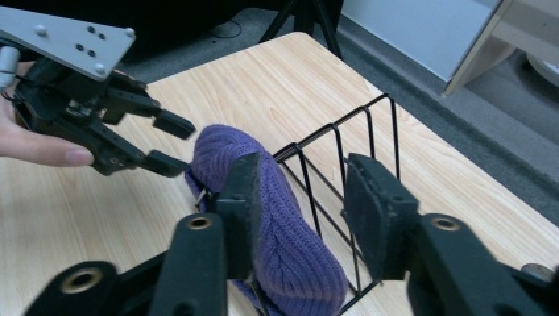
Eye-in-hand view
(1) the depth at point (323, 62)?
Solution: 53.0 cm.
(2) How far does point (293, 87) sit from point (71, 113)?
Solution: 33.6 cm.
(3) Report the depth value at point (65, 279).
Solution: 5.5 cm.
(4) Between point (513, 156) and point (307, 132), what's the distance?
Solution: 116.8 cm.
